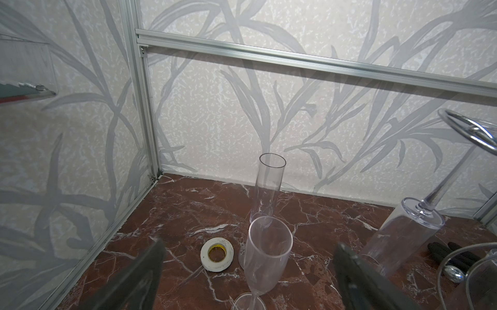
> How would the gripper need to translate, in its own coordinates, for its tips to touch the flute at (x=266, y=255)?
2.2 centimeters right, 8.9 centimeters down, 6.1 centimeters forward
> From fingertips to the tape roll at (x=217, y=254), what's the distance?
35.0 centimeters
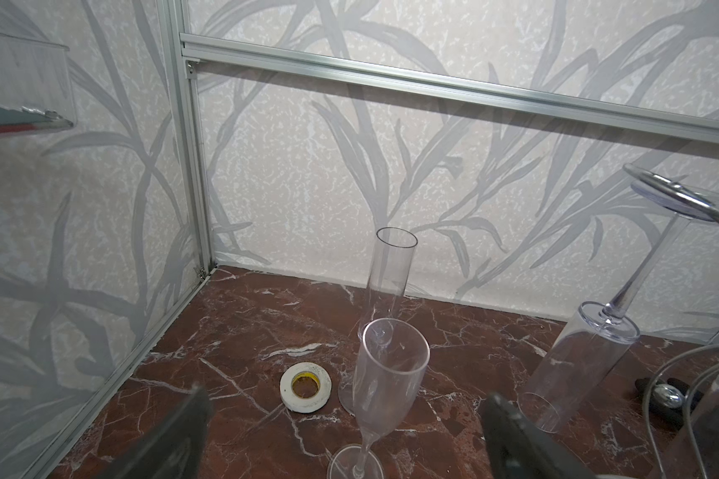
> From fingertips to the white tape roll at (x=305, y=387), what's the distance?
35.1 centimeters
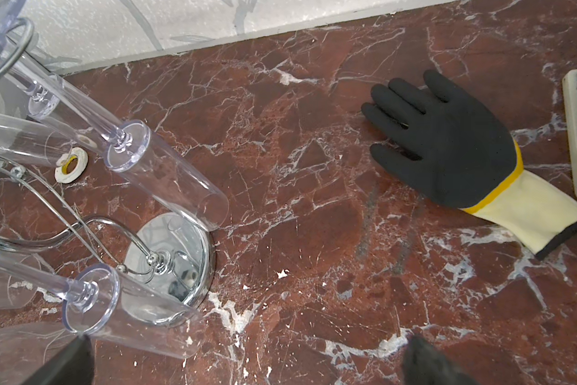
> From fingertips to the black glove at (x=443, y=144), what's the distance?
34.2 centimeters
